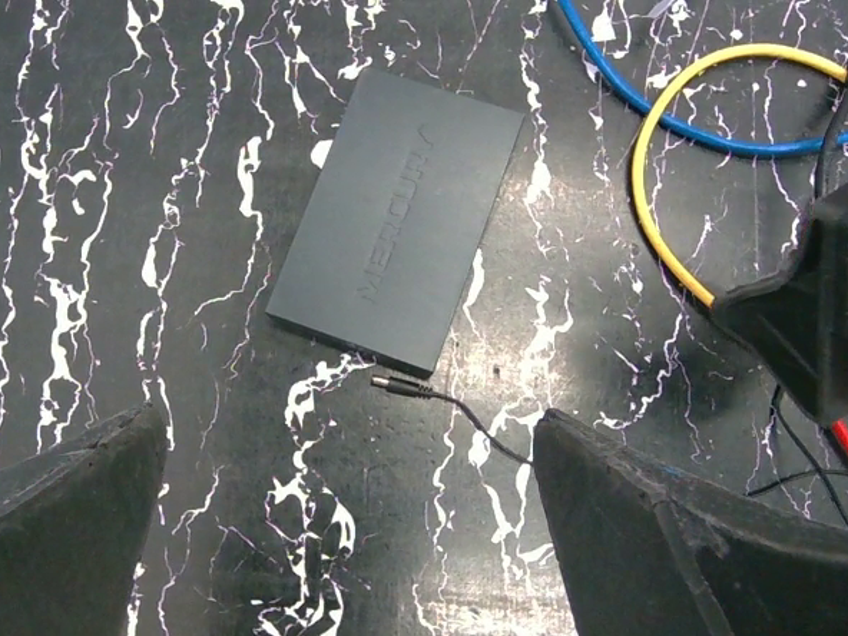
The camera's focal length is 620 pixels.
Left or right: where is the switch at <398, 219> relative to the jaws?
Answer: Easy: right.
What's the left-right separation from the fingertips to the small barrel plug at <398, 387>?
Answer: Should be 26 mm to the right.
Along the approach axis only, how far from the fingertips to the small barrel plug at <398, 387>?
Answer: Something like 128 mm.
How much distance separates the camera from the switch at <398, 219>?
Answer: About 347 mm.
